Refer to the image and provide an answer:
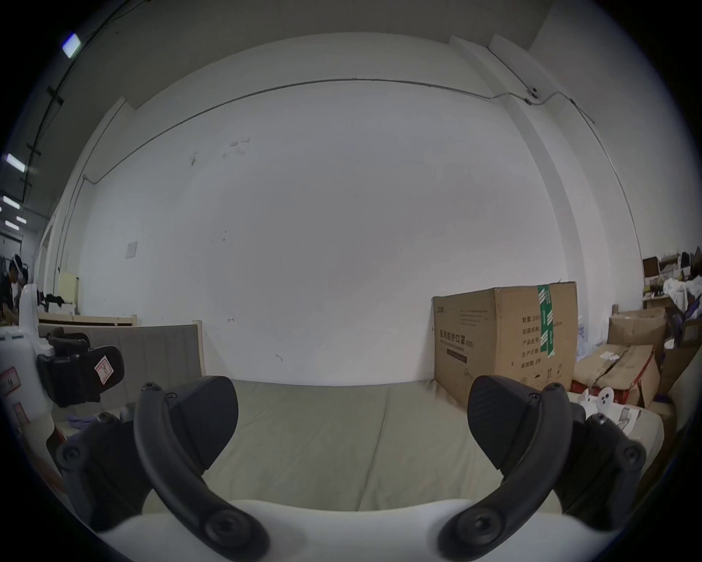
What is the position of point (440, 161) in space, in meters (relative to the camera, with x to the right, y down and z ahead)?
(0.664, -0.889, 1.293)

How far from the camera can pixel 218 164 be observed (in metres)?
1.356

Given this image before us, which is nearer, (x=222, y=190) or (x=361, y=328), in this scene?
(x=361, y=328)

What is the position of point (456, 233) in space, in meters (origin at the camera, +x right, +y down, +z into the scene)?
(0.687, -0.310, 1.218)

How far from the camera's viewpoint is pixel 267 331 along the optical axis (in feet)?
3.822

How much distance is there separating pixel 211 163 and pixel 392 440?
2.225 m

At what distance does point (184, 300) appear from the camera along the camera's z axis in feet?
3.920

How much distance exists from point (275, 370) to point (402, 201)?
4.373ft

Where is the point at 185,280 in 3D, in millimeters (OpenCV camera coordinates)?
(-1223, -3, 1215)

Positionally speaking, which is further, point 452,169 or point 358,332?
point 452,169

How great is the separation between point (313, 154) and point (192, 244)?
3.700ft

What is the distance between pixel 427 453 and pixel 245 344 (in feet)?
3.749

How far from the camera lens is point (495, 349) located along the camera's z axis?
0.554 meters

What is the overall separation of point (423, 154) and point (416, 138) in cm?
17.6

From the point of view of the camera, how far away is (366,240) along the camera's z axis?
123.1cm

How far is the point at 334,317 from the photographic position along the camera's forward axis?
1.173 meters

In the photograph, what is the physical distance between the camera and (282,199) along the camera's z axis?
128.3 cm

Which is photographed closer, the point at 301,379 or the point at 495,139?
the point at 301,379

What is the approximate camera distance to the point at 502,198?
1234 mm

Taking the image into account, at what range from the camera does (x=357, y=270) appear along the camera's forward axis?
3.961 feet

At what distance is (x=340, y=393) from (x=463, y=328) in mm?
682
